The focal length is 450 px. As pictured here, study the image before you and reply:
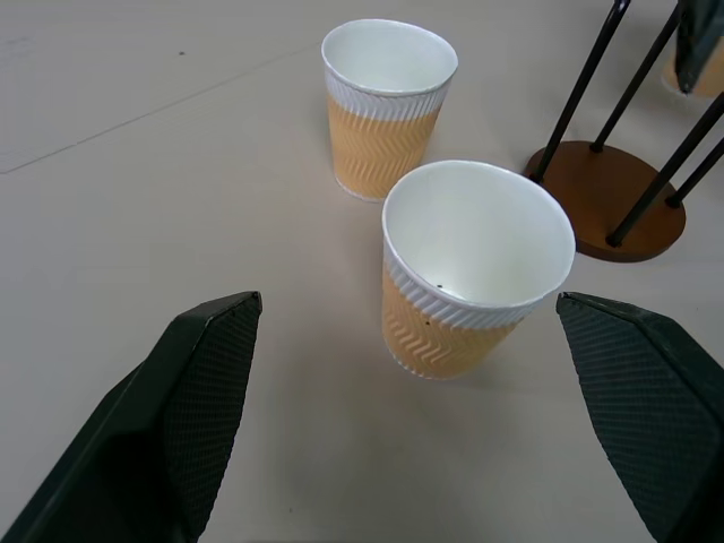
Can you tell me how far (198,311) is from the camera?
0.269 ft

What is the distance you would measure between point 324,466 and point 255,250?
12.7 cm

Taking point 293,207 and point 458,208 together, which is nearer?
point 458,208

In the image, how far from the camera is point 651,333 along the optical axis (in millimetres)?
74

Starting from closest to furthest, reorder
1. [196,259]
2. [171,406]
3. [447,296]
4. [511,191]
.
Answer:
[171,406], [447,296], [511,191], [196,259]

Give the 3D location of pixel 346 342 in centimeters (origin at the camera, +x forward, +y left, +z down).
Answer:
(22.8, 0.8, 3.5)

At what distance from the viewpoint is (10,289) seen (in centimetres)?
23.8

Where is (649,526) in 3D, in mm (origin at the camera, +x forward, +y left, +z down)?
(72, -47, 42)

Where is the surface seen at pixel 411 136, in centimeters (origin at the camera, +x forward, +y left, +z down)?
(24.1, -2.7, -7.4)

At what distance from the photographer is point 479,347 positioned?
177 mm

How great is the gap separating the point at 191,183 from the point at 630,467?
11.02 inches

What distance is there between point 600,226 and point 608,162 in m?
0.067

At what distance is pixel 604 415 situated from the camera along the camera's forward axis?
86mm

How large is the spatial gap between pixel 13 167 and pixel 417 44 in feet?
0.896

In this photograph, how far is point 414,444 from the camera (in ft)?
0.666

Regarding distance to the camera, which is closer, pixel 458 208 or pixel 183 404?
pixel 183 404

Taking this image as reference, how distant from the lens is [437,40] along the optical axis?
0.811 feet

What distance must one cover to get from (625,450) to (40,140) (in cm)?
37.8

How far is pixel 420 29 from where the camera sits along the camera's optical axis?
0.251 meters

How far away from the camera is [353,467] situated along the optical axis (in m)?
0.194

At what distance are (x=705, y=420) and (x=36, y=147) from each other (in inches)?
14.97

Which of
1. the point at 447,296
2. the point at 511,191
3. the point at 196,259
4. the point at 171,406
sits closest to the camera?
the point at 171,406

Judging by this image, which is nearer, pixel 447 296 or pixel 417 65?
pixel 447 296
